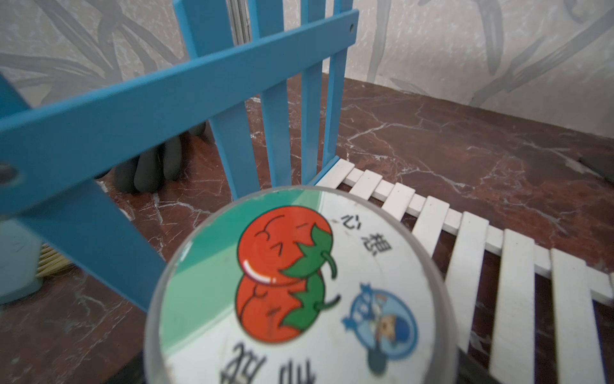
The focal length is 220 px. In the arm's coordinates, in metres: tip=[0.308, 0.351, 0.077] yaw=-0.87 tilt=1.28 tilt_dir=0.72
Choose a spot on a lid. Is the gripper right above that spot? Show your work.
Lid: pixel (244, 311)
Spot straight below the gripper: (301, 316)
Gap right in the image ~ -0.013 m
Gap up in the image ~ -0.014 m, after correcting for the viewing angle (in raw pixels, the point is above the landing spot)
Image right, in the arm's axes = (cos(yaw), sin(yaw)) = (cos(-0.87), sin(-0.87)) = (0.645, -0.764)
Image up, in the arm's axes = (-sin(yaw), cos(yaw)) = (0.764, 0.645)
Move = gap right * image right + gap up * image up = -0.013 * (0.645, -0.764) + (-0.014) * (0.764, 0.645) = (-0.019, 0.001) m
New position = tip + move = (0.308, 0.351) + (-0.019, 0.001) = (0.289, 0.352) m
Distance to move = sqrt((-0.019)**2 + 0.001**2) = 0.019 m
Lined up (within 0.02 m)? 0.019 < 0.02, so yes
